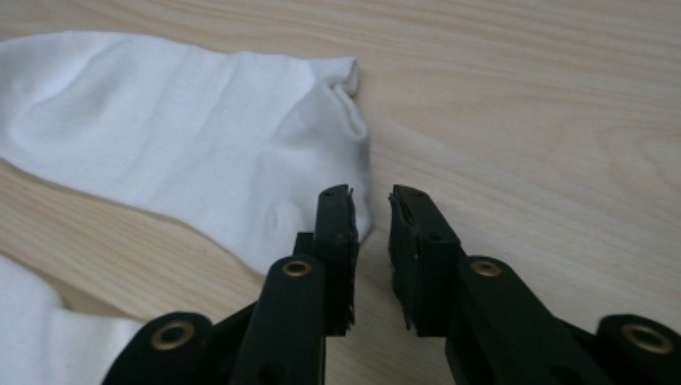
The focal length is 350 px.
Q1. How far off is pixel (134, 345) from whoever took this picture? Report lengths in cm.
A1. About 5.5cm

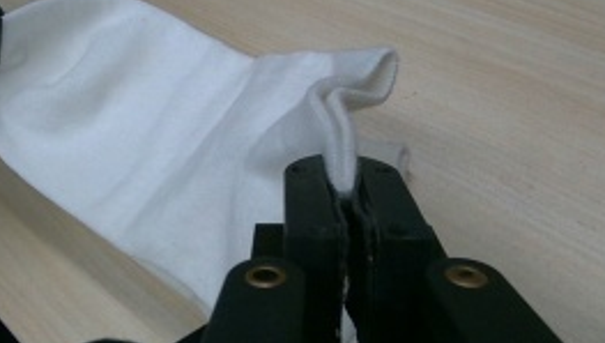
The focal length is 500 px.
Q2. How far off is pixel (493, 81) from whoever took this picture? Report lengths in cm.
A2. About 19.0cm

